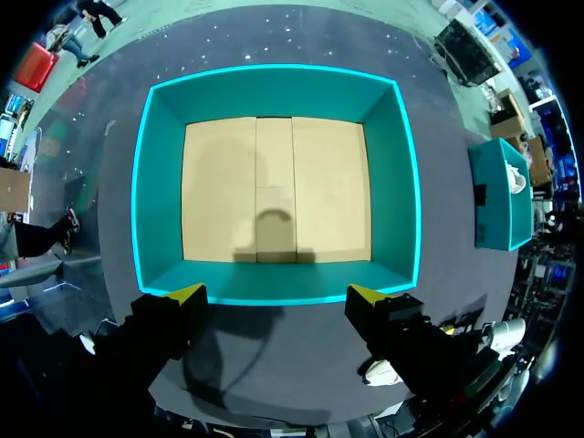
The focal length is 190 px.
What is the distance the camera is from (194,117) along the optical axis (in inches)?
11.88

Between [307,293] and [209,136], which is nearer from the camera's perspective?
[307,293]

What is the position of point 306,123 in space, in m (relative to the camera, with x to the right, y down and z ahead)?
(0.039, -0.177, 0.331)

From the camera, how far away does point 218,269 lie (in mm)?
290

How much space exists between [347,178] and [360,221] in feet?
0.272

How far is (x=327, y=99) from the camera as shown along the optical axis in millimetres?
270

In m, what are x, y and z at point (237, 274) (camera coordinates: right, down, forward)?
(-0.070, 0.083, 0.273)

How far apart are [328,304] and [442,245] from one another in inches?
12.43

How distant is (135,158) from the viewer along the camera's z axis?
193mm

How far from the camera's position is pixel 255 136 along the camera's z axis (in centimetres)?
32.8

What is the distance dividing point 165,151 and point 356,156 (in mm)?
341

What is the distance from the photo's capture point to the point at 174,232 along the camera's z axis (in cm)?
30.1

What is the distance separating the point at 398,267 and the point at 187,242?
362 millimetres

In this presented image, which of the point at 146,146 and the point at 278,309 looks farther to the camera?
the point at 278,309

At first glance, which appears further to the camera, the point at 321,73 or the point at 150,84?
the point at 150,84

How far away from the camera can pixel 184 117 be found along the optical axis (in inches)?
11.56

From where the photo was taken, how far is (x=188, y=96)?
234 millimetres

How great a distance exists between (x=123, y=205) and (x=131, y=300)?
0.229 metres

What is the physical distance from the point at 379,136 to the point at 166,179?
36.5 cm

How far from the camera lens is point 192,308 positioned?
85 mm

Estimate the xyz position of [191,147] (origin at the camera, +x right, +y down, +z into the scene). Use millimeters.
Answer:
(-181, -137, 324)
